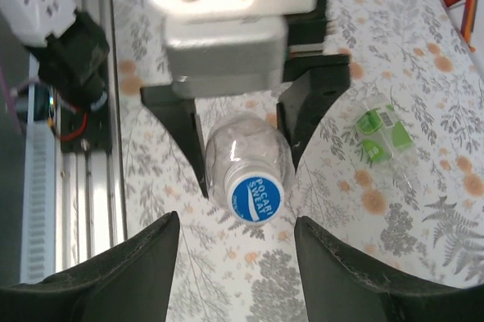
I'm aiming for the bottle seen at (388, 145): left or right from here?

From what I can see, right.

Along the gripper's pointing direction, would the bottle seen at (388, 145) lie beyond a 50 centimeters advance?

no

